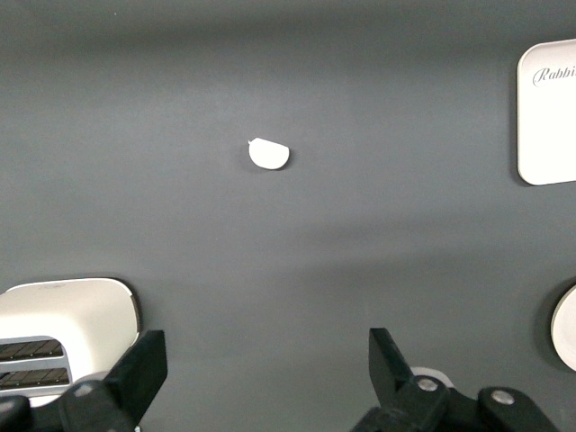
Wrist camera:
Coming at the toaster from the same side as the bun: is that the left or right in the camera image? right
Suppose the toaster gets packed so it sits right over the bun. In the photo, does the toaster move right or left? right
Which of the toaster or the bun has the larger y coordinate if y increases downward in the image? the toaster
